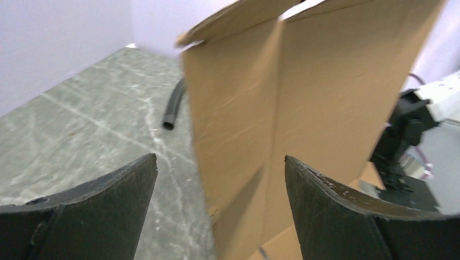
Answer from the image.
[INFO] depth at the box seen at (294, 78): 148 millimeters.
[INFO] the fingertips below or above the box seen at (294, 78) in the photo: Below.
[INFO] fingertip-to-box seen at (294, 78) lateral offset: 47 millimeters to the right.
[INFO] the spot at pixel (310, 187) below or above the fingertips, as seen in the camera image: Below.
